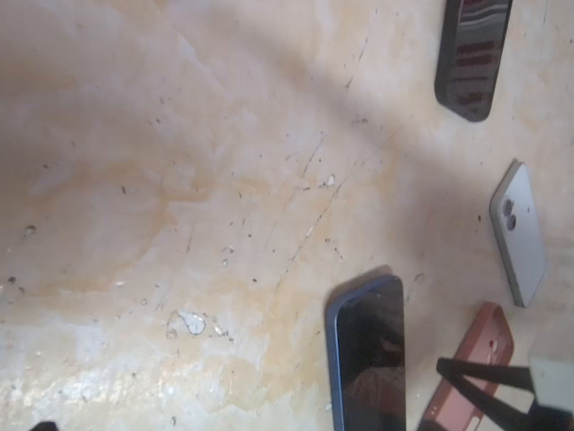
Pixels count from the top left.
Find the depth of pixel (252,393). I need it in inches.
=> approximately 8.0 in
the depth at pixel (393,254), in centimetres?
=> approximately 28.2 cm
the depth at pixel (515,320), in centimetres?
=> approximately 44.0 cm
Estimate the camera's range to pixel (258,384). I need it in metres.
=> approximately 0.205 m
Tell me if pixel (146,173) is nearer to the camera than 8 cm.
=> no
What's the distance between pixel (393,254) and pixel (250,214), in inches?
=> approximately 5.3 in
